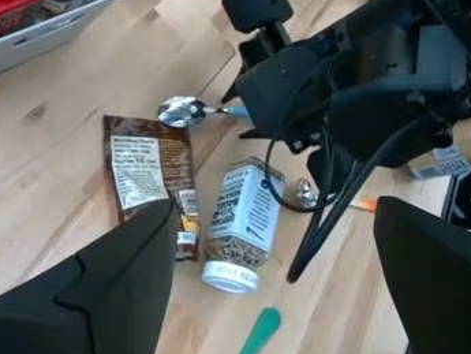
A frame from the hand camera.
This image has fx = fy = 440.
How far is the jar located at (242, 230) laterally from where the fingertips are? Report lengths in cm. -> left by 0.8
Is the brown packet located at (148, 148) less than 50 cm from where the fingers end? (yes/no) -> Yes.
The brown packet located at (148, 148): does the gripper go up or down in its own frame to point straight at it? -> down
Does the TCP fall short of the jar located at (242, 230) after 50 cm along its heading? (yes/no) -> No.
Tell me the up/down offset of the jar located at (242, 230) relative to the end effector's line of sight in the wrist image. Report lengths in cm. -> down by 13.4
